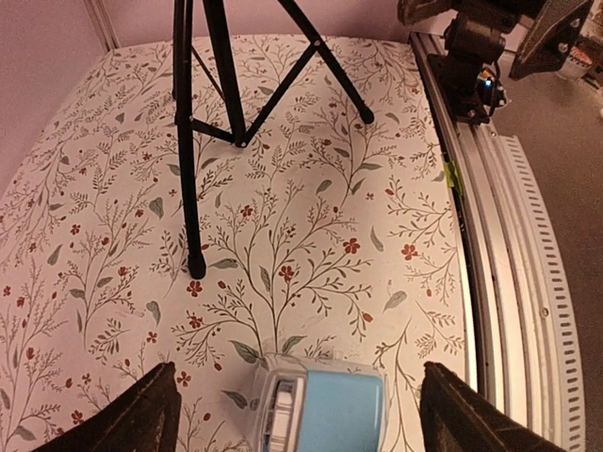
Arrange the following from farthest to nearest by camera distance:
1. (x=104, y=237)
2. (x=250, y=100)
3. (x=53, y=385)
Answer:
1. (x=250, y=100)
2. (x=104, y=237)
3. (x=53, y=385)

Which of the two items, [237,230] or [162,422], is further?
[237,230]

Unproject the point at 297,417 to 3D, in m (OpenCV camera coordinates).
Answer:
(-0.001, 0.063, 0.090)

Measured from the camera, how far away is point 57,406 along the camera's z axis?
238mm

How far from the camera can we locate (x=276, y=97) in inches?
13.81

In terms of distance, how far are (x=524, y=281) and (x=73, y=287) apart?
0.526 m

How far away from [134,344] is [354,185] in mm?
304

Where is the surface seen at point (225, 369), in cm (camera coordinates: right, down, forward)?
(-6.8, 13.7, 27.1)

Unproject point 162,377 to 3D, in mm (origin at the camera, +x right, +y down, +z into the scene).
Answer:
(-41, 46, 82)

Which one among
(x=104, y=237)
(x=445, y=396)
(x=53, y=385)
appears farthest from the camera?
(x=104, y=237)

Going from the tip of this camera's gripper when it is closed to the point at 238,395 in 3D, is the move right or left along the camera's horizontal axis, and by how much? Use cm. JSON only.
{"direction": "left", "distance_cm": 5.5}

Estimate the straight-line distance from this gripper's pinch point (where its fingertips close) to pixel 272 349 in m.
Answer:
0.200

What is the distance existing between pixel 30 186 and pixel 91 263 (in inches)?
9.10

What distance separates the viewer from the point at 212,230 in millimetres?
349

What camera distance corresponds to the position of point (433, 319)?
0.289 m

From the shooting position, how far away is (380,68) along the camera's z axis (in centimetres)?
51.4

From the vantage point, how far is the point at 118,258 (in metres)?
0.332

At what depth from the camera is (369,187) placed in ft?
1.229

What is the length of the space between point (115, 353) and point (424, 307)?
319 mm

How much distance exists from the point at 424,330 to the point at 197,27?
73.2 centimetres

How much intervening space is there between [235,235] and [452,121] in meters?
0.362

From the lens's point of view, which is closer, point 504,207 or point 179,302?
point 179,302

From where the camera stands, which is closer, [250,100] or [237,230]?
[237,230]

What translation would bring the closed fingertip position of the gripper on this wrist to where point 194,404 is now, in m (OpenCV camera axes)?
(-0.096, 0.116, 0.159)

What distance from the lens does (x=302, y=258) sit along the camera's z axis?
329mm

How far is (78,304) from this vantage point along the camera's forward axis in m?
0.301

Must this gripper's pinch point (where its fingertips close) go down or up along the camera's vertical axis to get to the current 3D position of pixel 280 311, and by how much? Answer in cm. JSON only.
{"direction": "down", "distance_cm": 3.4}
